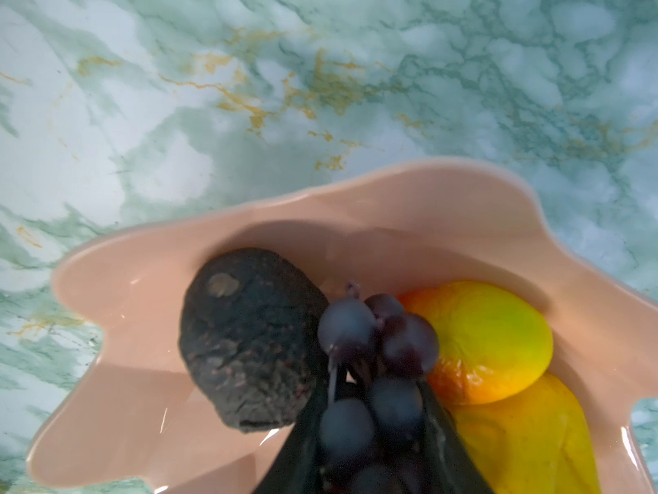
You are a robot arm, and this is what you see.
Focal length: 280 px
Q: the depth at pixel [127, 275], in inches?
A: ~3.6 in
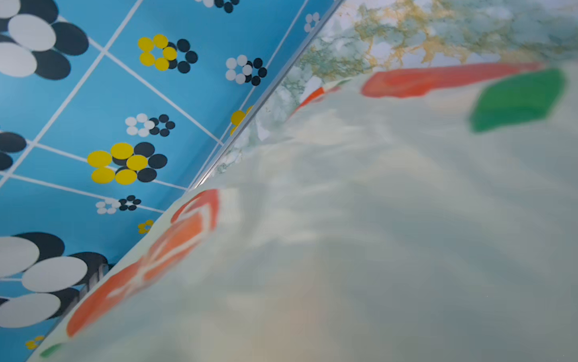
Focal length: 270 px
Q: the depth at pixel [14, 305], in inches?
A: ~20.4 in
